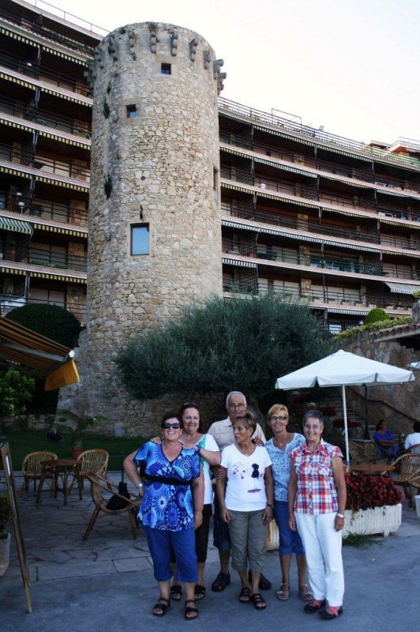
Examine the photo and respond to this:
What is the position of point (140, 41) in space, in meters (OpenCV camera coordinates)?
(-2.45, -9.62, 17.84)

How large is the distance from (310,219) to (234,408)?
33841 millimetres

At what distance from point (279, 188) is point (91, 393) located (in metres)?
24.3

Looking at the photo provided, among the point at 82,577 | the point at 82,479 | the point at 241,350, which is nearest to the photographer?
the point at 82,577

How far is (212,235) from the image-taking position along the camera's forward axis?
702 inches

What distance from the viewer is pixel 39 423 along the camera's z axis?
17.6 meters

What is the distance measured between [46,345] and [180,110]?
13.1 metres

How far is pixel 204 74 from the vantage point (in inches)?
730

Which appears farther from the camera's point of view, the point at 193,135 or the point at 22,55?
the point at 22,55

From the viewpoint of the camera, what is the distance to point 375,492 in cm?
618

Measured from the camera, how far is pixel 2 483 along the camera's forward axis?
961cm

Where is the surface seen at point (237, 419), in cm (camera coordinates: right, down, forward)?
(23, 89, 435)

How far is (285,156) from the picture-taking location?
3722 cm

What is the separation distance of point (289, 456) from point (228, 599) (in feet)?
4.24

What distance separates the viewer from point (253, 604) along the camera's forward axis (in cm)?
414

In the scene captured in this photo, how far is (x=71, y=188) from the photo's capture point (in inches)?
1053

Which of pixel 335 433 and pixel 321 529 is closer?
pixel 321 529

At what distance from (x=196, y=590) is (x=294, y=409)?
547 inches

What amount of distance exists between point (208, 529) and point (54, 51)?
2941 cm

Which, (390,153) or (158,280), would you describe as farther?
(390,153)

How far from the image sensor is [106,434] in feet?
52.6

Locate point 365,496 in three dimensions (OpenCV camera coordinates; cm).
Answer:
(188, 217, 613)

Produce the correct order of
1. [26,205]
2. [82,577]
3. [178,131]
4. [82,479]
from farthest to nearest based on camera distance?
[26,205]
[178,131]
[82,479]
[82,577]
